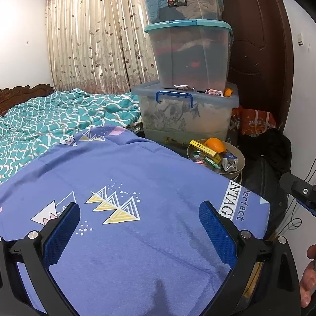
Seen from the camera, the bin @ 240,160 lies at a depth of 47.6 centimeters.
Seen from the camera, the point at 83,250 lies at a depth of 21.7 centimeters.
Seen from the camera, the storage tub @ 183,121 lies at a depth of 59.1 centimeters.
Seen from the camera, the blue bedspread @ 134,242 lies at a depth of 23.9 centimeters.
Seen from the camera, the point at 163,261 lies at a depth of 20.9 centimeters.
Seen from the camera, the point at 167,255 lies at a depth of 21.9 centimeters.
